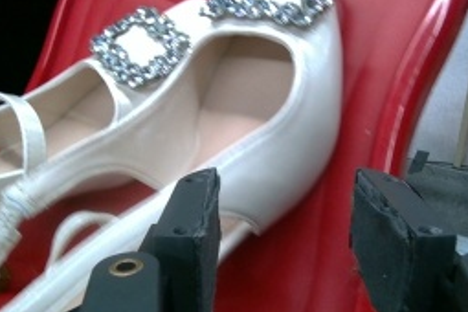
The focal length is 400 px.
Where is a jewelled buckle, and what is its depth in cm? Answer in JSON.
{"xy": [134, 74], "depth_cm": 19.1}
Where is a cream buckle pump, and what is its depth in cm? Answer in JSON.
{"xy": [243, 118], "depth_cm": 19.9}
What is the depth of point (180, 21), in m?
0.20
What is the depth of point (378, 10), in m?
0.19
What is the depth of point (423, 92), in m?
0.18
